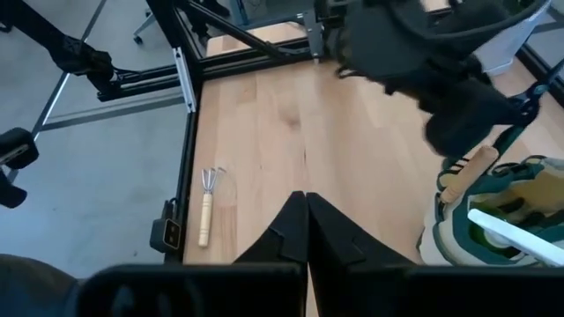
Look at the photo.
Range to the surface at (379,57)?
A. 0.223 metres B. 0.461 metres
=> A
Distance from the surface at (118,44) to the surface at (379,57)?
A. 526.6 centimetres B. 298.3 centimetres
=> B
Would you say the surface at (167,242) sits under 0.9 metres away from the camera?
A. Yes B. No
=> A
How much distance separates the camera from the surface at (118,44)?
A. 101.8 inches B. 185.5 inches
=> A
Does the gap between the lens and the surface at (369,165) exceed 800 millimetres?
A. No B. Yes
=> A
